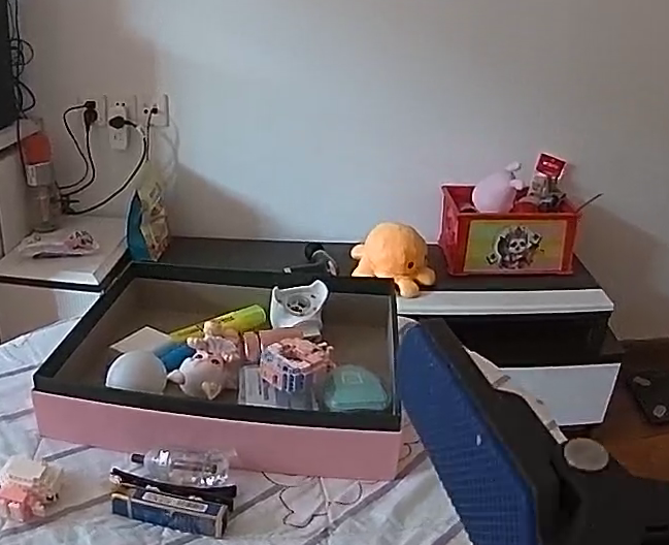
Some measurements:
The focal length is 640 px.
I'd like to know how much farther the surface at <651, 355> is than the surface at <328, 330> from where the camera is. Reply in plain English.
Along the optical axis, the surface at <651, 355> is offset behind the surface at <328, 330> by 4.0 feet.
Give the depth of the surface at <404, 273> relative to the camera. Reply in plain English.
Seen from the camera, the surface at <404, 273> lies at a depth of 4.7 feet.
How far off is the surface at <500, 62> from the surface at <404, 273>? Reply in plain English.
The 3D distance between the surface at <404, 273> and the surface at <500, 62> comes to 2.0 feet.
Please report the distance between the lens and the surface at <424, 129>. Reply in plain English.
The photo places the surface at <424, 129> at a depth of 5.3 feet.
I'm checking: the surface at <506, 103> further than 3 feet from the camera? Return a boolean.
true
